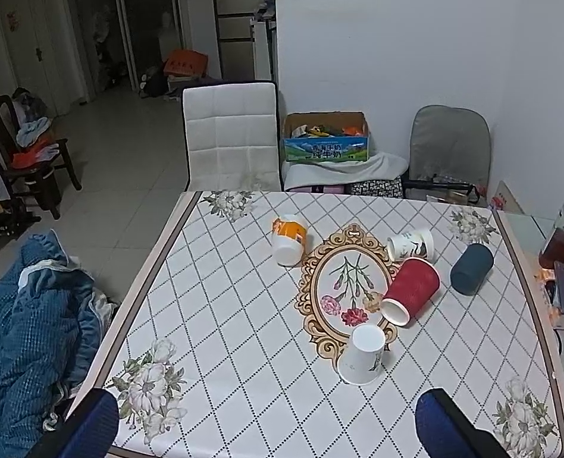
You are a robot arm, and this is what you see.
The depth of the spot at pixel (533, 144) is 1.2 meters.
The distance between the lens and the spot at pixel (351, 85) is 1.6 meters.
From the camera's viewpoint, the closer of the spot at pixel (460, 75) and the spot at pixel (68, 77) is the spot at pixel (460, 75).
